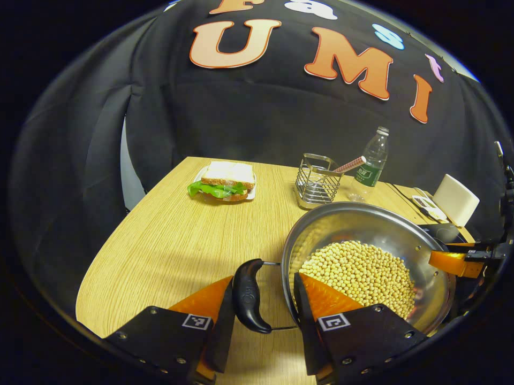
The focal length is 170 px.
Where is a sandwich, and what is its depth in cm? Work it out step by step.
Pixel: (228, 181)
Edges: (201, 177), (254, 184)
Apparent size = √((254 − 201)² + (184 − 177)²) = 53 px
Physical size ≈ 10.9 cm
Distance from the camera = focal length × physical size ÷ apparent size = 170 × 10.9 ÷ 53 = 35.0 cm
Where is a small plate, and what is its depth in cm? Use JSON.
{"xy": [252, 193], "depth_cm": 36.9}
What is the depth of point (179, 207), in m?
0.302
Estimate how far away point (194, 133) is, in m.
0.590
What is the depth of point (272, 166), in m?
0.552
